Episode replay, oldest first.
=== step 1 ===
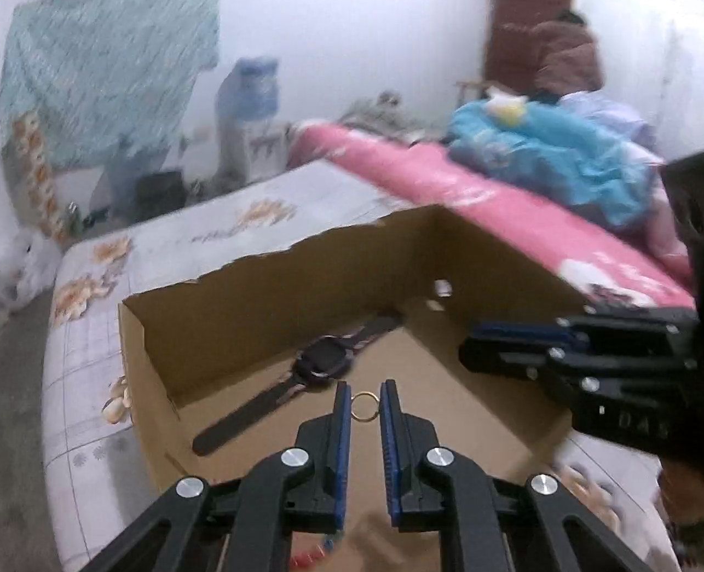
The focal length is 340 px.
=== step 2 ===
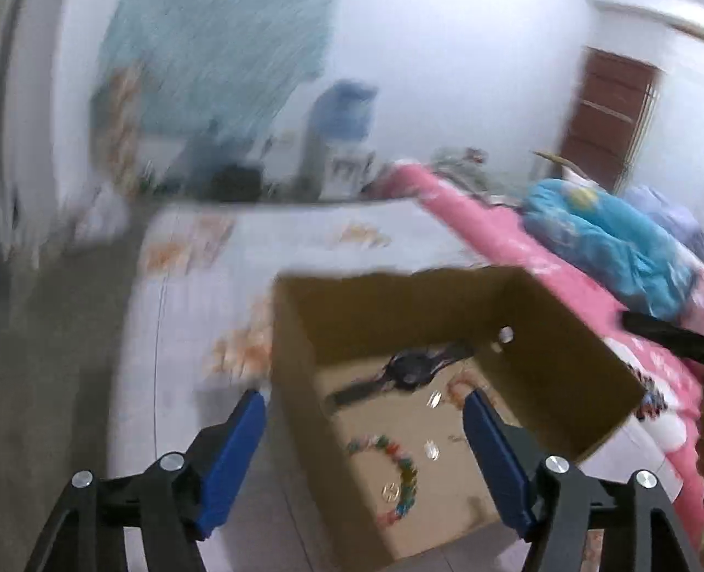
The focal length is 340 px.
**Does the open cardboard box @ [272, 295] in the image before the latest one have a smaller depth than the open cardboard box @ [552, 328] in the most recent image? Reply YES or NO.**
YES

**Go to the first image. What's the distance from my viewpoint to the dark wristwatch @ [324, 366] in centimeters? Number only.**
27.4

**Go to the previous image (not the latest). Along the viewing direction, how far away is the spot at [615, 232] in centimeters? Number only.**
52.2

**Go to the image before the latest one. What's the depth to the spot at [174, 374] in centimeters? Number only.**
23.4

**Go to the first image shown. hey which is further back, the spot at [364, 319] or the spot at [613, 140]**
spot at [613, 140]

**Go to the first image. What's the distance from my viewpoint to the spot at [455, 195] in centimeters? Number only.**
53.1

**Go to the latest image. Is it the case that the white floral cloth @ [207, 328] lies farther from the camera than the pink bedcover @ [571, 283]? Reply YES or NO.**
NO

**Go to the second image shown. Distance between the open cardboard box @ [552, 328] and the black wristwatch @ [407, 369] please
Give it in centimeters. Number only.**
17.5

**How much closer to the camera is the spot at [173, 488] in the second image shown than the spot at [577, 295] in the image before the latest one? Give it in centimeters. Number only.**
15.5

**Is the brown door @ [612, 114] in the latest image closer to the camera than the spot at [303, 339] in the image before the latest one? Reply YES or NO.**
NO

